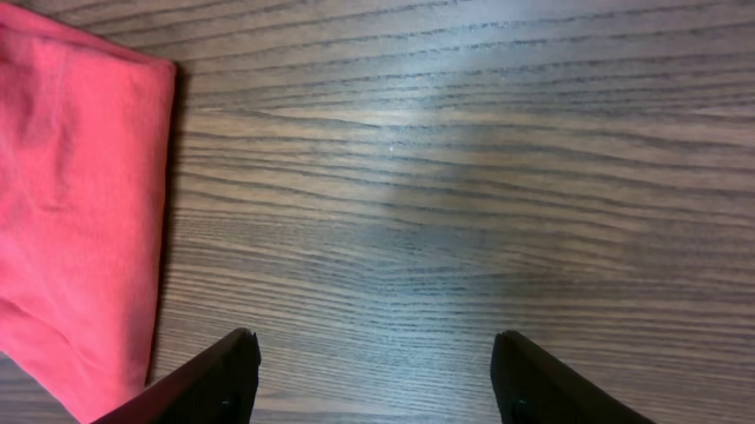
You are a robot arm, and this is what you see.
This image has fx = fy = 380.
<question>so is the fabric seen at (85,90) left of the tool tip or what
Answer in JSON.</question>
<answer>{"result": true}</answer>
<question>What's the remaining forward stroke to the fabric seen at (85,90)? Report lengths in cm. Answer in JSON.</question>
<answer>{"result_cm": 10.7}</answer>
